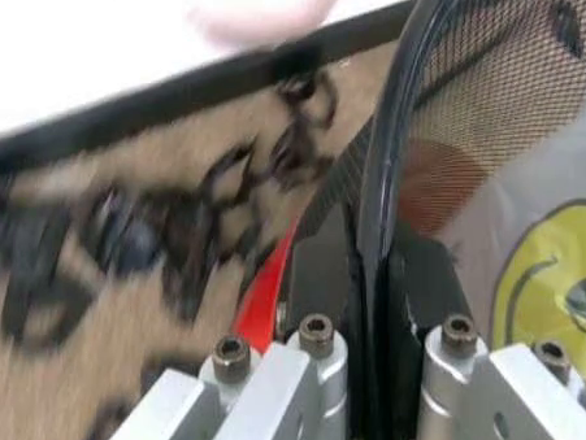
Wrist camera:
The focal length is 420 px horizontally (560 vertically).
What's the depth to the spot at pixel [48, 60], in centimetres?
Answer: about 31 centimetres
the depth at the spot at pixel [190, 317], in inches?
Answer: about 15 inches
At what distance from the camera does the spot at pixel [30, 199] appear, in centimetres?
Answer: about 38 centimetres
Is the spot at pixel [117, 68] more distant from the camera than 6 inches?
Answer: yes
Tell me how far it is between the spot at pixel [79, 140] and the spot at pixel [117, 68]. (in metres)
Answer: about 0.07 metres
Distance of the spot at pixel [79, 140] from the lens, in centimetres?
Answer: about 38 centimetres
